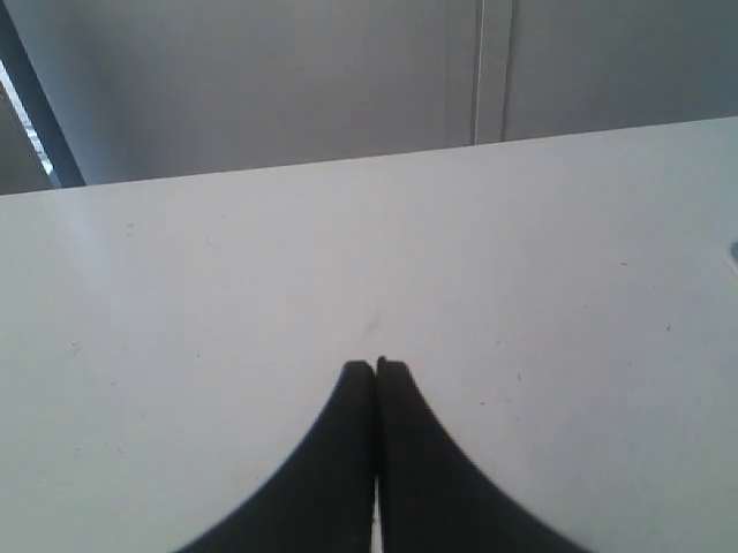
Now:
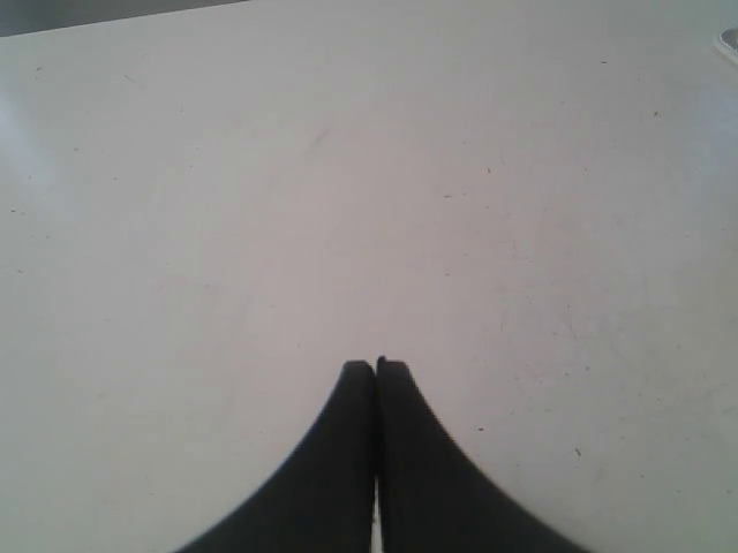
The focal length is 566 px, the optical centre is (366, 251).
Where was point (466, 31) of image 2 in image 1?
[499, 216]
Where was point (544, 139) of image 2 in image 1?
[566, 350]
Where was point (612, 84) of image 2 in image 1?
[629, 291]
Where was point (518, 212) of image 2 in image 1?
[541, 432]
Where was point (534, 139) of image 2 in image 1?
[557, 349]
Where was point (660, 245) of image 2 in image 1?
[664, 483]
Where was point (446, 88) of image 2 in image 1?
[481, 280]
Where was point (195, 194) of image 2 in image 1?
[264, 384]
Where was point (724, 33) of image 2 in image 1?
[731, 247]
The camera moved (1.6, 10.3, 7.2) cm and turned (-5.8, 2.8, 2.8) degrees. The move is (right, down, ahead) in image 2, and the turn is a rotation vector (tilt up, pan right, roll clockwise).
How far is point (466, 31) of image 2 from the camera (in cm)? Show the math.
In image 1: (499, 216)
Lens distortion: small
With the camera's turn undone = (499, 216) rotated by (5.8, -2.8, -2.8) degrees = (468, 153)
Disparity in y = 153 - 31 = 122 px
Pixels from centre = 153 - 251 = -98 px
Depth = (focal length × move down - pixels from centre × move ahead) / disparity = (566 × 10.3 - (-98) × 7.2) / 122 = (5829.8 - (-705.6)) / 122 = 6535.4 / 122 = 53.6 cm
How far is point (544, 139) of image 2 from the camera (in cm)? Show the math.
In image 1: (566, 350)
Lens distortion: small
With the camera's turn undone = (566, 350) rotated by (5.8, -2.8, -2.8) degrees = (536, 282)
Disparity in y = 282 - 139 = 143 px
Pixels from centre = 282 - 251 = 31 px
Depth = (focal length × move down - pixels from centre × move ahead) / disparity = (566 × 10.3 - 31 × 7.2) / 143 = (5829.8 - 223.2) / 143 = 5606.6 / 143 = 39.2 cm
